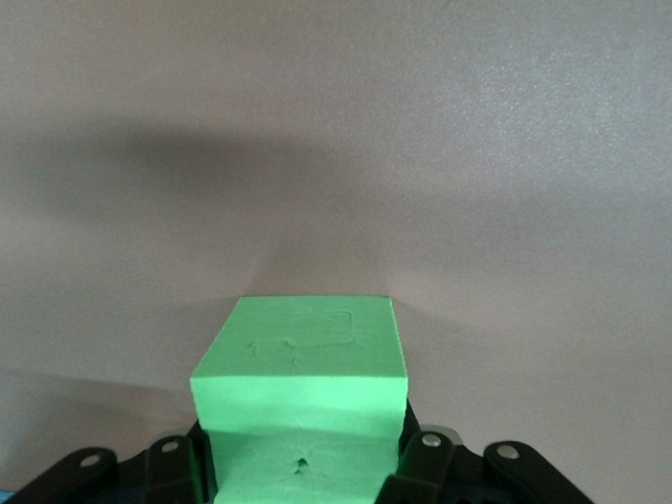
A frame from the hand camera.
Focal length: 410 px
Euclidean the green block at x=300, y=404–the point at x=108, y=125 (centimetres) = 13
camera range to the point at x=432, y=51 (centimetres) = 14
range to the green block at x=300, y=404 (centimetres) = 11
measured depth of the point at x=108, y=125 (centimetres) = 15
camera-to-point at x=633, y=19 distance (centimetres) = 14
